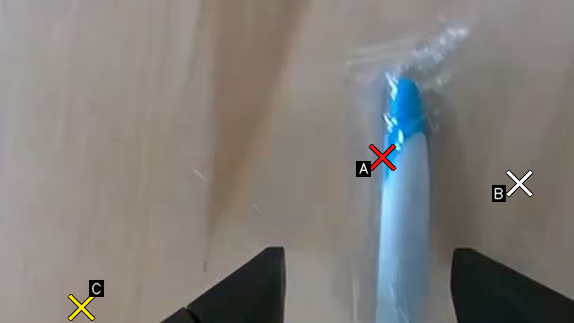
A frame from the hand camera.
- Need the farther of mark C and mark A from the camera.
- Mark C
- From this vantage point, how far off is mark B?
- 4.2 inches
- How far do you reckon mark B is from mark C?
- 4.8 inches
